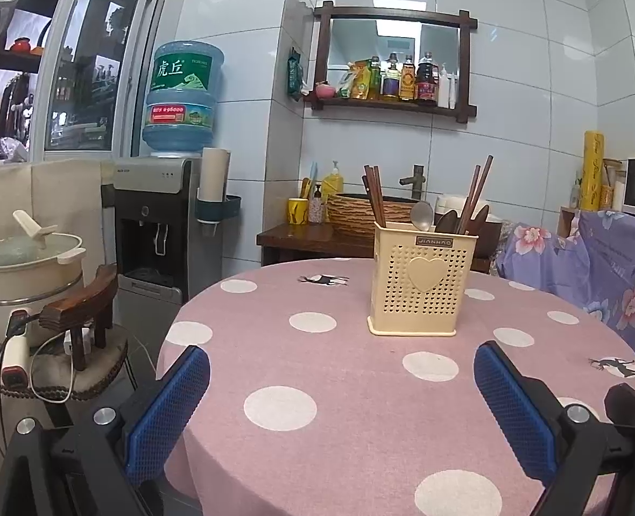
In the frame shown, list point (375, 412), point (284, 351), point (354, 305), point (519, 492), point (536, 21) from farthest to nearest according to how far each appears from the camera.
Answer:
point (536, 21)
point (354, 305)
point (284, 351)
point (375, 412)
point (519, 492)

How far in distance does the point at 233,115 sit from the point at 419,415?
116.0 cm

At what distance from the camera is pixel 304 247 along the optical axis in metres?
1.114

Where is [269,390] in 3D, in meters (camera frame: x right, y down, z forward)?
(-0.052, 0.140, 0.327)

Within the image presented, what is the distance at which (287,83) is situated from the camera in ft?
3.901

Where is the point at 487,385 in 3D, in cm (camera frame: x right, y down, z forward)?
(5.6, 4.3, 9.4)

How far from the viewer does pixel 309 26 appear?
129.0 cm

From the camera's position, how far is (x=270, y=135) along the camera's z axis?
1.142m

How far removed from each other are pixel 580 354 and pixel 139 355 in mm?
1350

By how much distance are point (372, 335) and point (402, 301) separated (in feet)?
0.219

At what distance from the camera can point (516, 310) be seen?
0.556 meters

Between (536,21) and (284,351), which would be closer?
(284,351)

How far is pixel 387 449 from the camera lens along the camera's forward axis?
0.814ft

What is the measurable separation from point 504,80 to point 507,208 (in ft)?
2.050

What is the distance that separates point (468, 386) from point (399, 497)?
18.5 cm

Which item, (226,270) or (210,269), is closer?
(210,269)

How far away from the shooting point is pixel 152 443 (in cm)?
7.0

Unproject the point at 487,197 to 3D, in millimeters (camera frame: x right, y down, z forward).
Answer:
(779, -278, 1361)

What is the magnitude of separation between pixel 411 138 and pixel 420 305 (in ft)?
3.755

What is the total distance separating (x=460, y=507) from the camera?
17.7 cm

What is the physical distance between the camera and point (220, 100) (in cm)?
112.7

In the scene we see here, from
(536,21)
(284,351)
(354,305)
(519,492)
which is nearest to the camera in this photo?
(519,492)

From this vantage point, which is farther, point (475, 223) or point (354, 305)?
point (354, 305)
